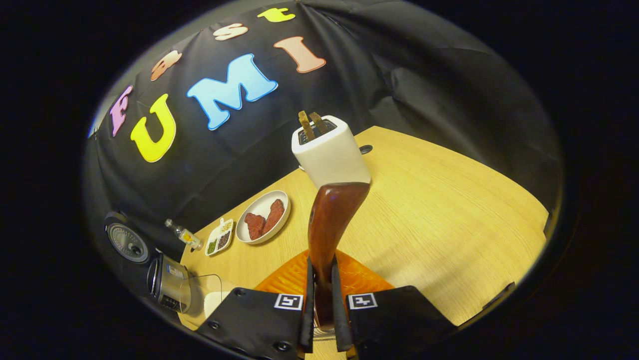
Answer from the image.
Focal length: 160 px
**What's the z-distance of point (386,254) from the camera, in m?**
0.213 metres

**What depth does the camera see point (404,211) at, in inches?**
10.2 inches

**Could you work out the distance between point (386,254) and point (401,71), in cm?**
81.9 centimetres

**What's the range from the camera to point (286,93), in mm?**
615 millimetres

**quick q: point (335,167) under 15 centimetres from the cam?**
no

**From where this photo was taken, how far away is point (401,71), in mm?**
502 millimetres

